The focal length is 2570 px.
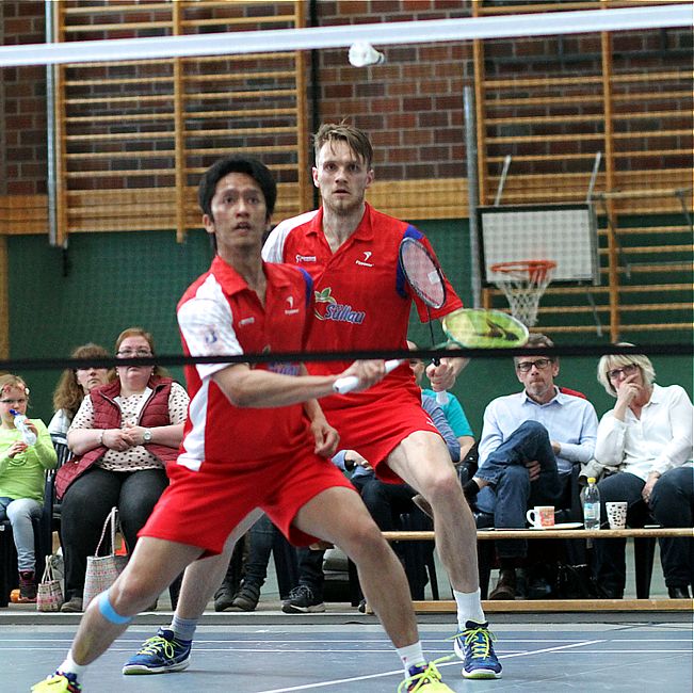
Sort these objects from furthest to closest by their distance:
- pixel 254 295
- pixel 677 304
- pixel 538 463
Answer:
pixel 677 304 → pixel 538 463 → pixel 254 295

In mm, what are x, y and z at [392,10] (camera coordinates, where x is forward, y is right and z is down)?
(21622, 385, -2826)

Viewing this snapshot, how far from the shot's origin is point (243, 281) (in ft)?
23.4

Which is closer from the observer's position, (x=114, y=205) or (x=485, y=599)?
(x=485, y=599)

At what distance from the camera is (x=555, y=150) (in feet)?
69.8

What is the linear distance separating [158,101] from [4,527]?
8412 millimetres

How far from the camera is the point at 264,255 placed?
29.3 ft

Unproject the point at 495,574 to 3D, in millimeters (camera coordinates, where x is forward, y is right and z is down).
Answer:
(16209, 933, 1434)

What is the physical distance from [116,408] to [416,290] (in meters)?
4.88

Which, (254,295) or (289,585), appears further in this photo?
(289,585)

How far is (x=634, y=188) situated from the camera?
2080cm

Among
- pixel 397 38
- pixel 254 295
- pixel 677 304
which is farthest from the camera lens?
pixel 677 304

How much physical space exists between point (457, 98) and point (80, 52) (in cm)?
1230

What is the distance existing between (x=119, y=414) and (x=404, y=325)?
15.4ft

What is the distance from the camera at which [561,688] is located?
8.03 meters

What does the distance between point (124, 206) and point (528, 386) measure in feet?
26.1

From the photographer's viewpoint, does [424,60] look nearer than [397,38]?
No

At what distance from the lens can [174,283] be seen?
1930 cm

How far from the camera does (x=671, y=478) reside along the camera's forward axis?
12.5 m

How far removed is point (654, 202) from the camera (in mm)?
20588

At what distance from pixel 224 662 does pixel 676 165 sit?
39.4 feet

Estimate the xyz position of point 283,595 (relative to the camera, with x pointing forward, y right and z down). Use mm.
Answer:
(13233, -329, 1280)

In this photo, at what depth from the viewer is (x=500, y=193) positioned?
20947 millimetres
